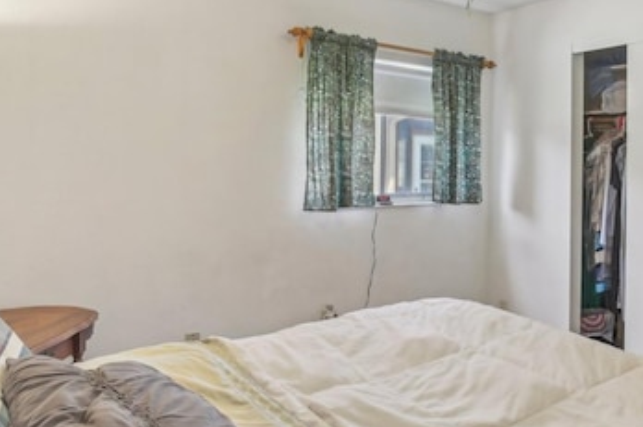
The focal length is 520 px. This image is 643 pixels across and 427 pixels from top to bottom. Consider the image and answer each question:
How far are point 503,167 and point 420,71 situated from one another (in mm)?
927

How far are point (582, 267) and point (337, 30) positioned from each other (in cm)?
219

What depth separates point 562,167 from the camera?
320 centimetres

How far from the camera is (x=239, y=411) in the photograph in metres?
1.38

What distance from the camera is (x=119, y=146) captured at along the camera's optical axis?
262 cm

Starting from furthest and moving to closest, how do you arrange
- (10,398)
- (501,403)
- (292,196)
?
(292,196)
(501,403)
(10,398)

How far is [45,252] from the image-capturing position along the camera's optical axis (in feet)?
8.28

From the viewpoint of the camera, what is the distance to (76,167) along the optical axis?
8.38ft

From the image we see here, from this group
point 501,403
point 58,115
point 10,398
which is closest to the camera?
point 10,398

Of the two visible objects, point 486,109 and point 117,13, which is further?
point 486,109

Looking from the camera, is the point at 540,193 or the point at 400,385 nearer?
the point at 400,385

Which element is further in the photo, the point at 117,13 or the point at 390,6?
the point at 390,6

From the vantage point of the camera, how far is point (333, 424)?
1.28 m

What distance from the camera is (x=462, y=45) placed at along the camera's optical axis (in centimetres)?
351

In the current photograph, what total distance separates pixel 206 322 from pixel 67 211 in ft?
2.78

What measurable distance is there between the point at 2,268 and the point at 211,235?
867 millimetres

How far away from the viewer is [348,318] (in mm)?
2089

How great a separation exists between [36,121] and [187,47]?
75 centimetres

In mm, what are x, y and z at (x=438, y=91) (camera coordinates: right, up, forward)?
(786, 811, 3345)

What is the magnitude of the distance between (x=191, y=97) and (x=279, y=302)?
3.96 ft

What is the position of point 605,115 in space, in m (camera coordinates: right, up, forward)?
(1.94, 0.67, 3.29)

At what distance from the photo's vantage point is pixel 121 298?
2669 millimetres

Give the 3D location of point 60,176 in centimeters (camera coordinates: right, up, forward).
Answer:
(-114, 18, 253)
